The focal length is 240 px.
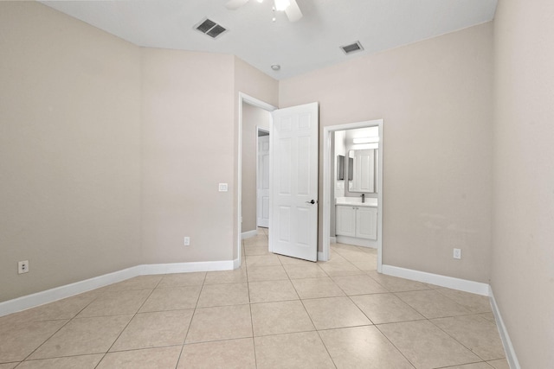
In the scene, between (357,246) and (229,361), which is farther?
(357,246)

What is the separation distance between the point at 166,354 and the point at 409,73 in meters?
3.94

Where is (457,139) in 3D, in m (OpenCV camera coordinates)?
(2.13, -0.53, 2.79)

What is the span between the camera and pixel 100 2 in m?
2.40

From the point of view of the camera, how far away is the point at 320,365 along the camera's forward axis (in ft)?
5.19

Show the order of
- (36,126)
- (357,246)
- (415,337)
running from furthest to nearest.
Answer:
(357,246) → (36,126) → (415,337)

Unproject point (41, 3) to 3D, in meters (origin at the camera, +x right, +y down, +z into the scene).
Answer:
(-2.37, -1.81, 2.37)

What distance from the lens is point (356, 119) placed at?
3510mm

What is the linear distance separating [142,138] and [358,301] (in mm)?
3360

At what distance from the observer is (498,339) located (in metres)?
1.90

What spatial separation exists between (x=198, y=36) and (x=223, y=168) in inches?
67.1

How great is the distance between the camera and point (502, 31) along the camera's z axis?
216 centimetres

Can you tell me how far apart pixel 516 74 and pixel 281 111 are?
9.59 ft

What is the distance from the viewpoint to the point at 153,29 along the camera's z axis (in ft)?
9.29

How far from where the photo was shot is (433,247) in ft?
9.65

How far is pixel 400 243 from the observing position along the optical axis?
3166mm

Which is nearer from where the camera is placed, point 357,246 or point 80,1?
point 80,1

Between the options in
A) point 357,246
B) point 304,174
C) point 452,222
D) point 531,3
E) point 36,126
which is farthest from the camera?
point 357,246

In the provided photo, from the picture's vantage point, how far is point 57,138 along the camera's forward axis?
8.20 feet

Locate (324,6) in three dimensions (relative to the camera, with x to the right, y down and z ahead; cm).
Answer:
(49, -184, 243)

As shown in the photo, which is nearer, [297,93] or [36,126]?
[36,126]

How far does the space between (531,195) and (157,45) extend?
405 cm

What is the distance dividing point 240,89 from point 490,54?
3048mm
